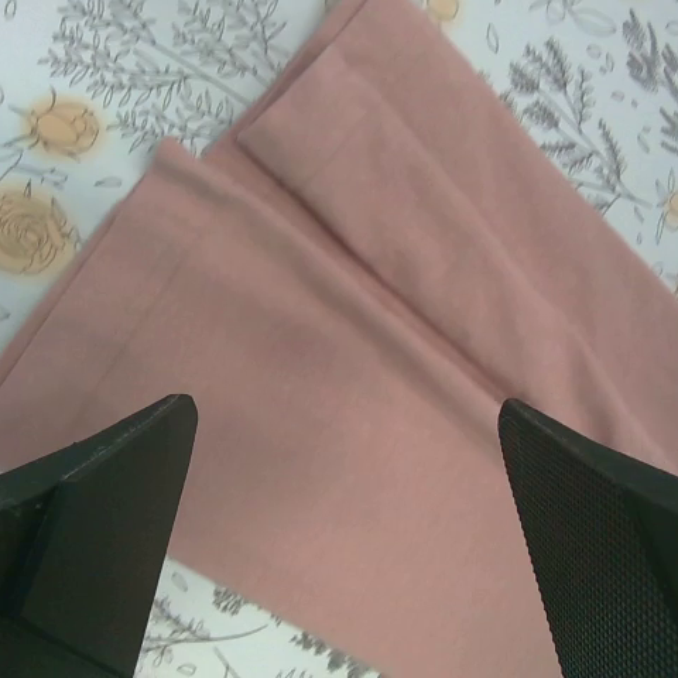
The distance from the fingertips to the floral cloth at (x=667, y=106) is 8.3 in.
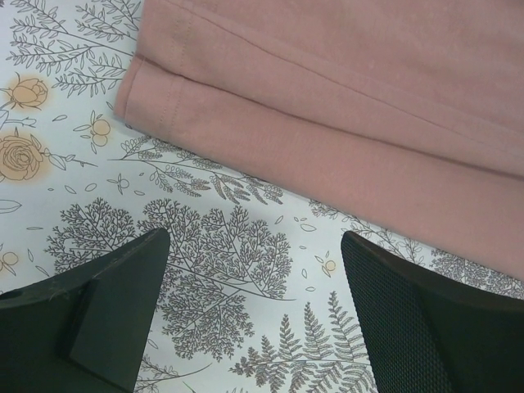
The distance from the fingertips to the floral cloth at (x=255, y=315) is 3.6 in.
